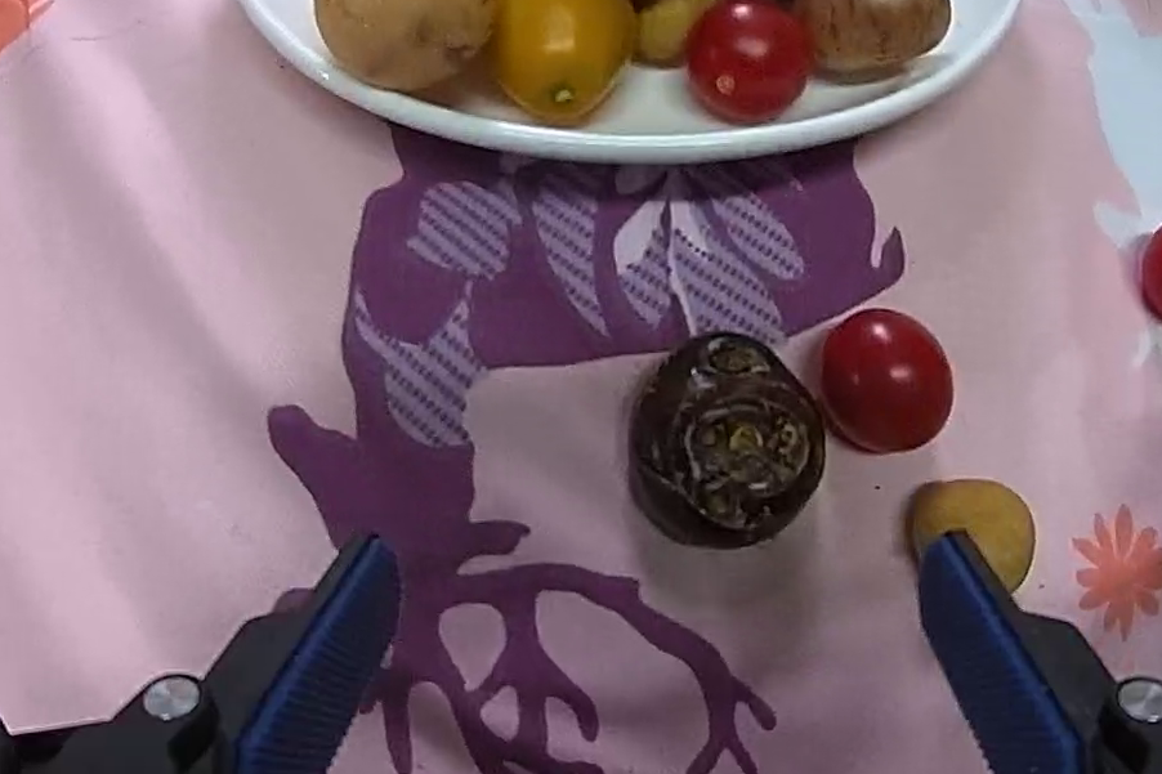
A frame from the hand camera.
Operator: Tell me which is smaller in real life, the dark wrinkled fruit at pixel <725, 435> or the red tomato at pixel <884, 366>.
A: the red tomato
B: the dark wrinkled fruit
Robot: A
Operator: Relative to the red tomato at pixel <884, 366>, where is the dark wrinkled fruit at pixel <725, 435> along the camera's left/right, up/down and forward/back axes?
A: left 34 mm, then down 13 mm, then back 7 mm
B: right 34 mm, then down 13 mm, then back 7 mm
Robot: A
